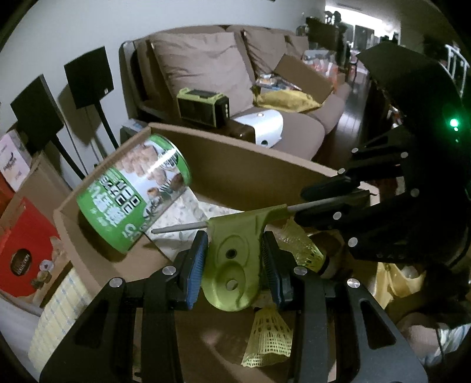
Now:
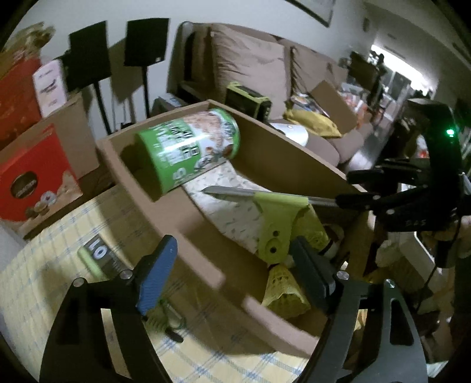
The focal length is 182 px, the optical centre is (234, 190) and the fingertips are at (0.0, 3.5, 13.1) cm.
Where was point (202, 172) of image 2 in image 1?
[159, 214]
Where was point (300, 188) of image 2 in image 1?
[275, 194]
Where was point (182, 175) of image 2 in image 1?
[133, 230]
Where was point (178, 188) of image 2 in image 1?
[142, 238]
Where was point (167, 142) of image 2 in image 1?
[102, 203]
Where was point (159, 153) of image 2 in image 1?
[98, 218]
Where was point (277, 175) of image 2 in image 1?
[248, 187]
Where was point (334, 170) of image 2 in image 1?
[303, 164]
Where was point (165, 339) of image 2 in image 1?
out of view
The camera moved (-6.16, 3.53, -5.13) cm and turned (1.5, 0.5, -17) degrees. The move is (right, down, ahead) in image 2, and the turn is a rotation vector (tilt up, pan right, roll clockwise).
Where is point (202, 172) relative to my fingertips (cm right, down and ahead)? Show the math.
Match in image 1: (159, 214)
Lens distortion: too large to triangulate
Depth by eye ≈ 28.0 cm
Right of the camera = (x − centre x) × depth / focal length = (202 − 234) × 28.0 / 182 = -4.9 cm
Down from the camera = (y − centre y) × depth / focal length = (172 − 190) × 28.0 / 182 = -2.8 cm
From the fingertips = (right, down, depth) − fingertips = (-4.9, -2.8, 28.0) − (0.0, 3.5, 13.1) = (-4.9, -6.3, 14.9) cm
Is that point where the fingertips would close? no
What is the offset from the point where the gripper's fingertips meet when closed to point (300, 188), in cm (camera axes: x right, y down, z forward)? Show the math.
Match in image 1: (275, 194)
Lens distortion: too large to triangulate
Depth by eye ≈ 29.4 cm
Right of the camera ≈ 11.2 cm
Down from the camera ≈ -0.3 cm
From the fingertips = (right, down, depth) − fingertips = (11.2, -0.3, 29.4) − (0.0, 3.5, 13.1) = (11.2, -3.8, 16.3) cm
Is that point where the fingertips would close? no
